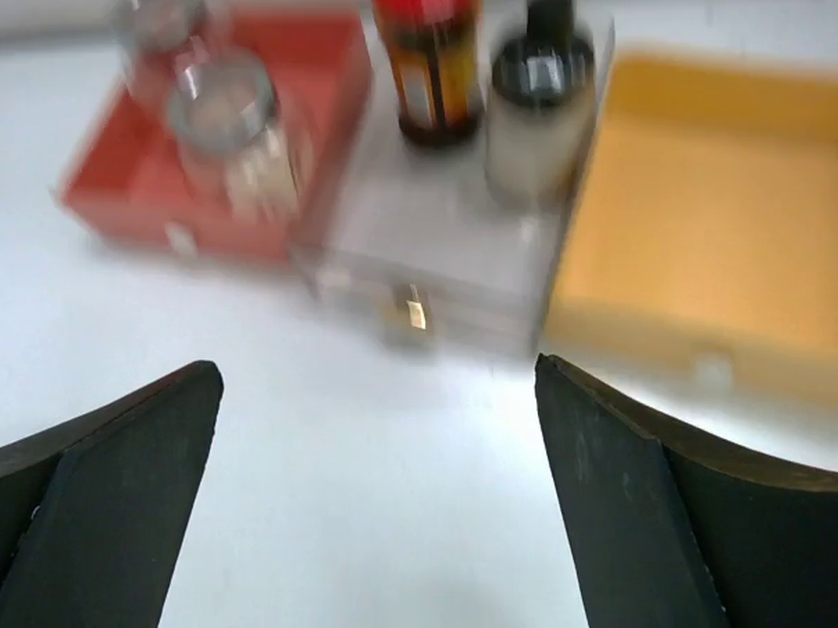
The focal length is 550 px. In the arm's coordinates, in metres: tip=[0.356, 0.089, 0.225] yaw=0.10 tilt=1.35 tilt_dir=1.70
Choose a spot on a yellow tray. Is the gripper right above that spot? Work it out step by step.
Yellow tray: at (701, 259)
Going straight down, the gripper lands at: (442, 481)
Gap right in the picture: about 0.177 m
Gap up in the picture: about 0.133 m
Picture right, in the arm's axes = (cos(yaw), sin(yaw)) = (cos(0.10), sin(0.10)) = (0.995, 0.100)
Picture up, in the arm's axes = (-sin(yaw), cos(yaw)) = (-0.100, 0.995)
Move = gap right * picture right + gap up * picture up = 0.177 * (0.995, 0.100) + 0.133 * (-0.100, 0.995) = (0.163, 0.150) m
Goal = tip + move = (0.356, 0.089) + (0.163, 0.150) = (0.519, 0.239) m
Distance to move = sqrt(0.163^2 + 0.150^2) = 0.222 m
Lined up (within 0.02 m)? 0.222 >= 0.02, so no
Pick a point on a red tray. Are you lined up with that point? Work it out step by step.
Red tray: at (125, 189)
Going straight down, the gripper lands at: (442, 481)
Gap right in the picture: about -0.246 m
Gap up in the picture: about 0.234 m
Picture right, in the arm's axes = (cos(yaw), sin(yaw)) = (cos(0.10), sin(0.10)) = (0.995, 0.100)
Picture up, in the arm's axes = (-sin(yaw), cos(yaw)) = (-0.100, 0.995)
Move = gap right * picture right + gap up * picture up = -0.246 * (0.995, 0.100) + 0.234 * (-0.100, 0.995) = (-0.268, 0.208) m
Goal = tip + move = (0.356, 0.089) + (-0.268, 0.208) = (0.088, 0.297) m
Distance to move = sqrt((-0.268)^2 + 0.208^2) = 0.339 m
Lined up (within 0.02 m)? 0.339 >= 0.02, so no
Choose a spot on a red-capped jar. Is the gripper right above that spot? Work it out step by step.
Red-capped jar: at (425, 2)
Going straight down, the gripper lands at: (442, 481)
Gap right in the picture: about 0.015 m (measured in the arm's xy plane; from this camera angle, the point appears left of the landing spot)
Gap up in the picture: about 0.230 m
Picture right, in the arm's axes = (cos(yaw), sin(yaw)) = (cos(0.10), sin(0.10)) = (0.995, 0.100)
Picture up, in the arm's axes = (-sin(yaw), cos(yaw)) = (-0.100, 0.995)
Move = gap right * picture right + gap up * picture up = 0.015 * (0.995, 0.100) + 0.230 * (-0.100, 0.995) = (-0.008, 0.230) m
Goal = tip + move = (0.356, 0.089) + (-0.008, 0.230) = (0.348, 0.319) m
Distance to move = sqrt((-0.008)^2 + 0.230^2) = 0.230 m
Lined up (within 0.02 m)? 0.230 >= 0.02, so no
